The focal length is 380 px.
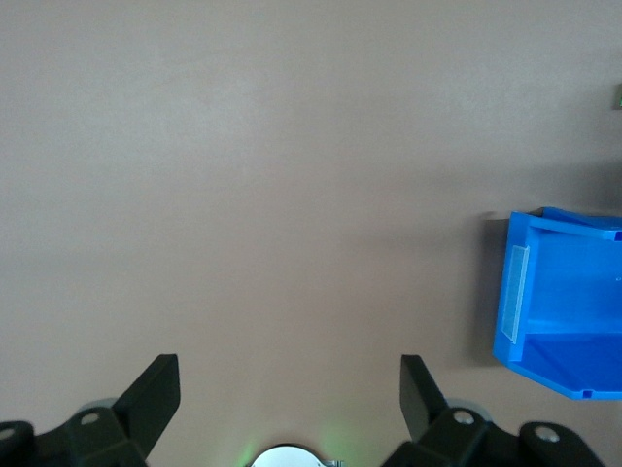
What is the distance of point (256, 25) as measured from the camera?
530 mm

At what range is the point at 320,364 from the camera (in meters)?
0.662

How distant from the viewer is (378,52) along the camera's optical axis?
0.534 metres

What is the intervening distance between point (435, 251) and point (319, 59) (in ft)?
1.123

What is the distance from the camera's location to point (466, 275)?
61.4 centimetres

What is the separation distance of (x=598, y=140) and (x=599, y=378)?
35.1cm

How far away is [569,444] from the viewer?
0.093 m

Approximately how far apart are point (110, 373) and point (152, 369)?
0.653 meters

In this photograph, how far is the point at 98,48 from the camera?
542 millimetres

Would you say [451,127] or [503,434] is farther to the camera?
[451,127]

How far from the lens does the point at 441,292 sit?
62.3 cm

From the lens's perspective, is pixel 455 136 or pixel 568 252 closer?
pixel 455 136

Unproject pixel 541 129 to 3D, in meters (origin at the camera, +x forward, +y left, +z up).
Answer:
(0.556, -0.339, 0.160)

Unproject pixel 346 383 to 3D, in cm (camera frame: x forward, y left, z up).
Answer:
(67.0, -5.8, -26.0)

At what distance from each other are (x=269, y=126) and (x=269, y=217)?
13.8 cm

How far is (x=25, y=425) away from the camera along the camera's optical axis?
0.101 m

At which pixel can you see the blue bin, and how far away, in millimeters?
(559,311), 631 millimeters

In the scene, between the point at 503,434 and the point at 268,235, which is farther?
the point at 268,235
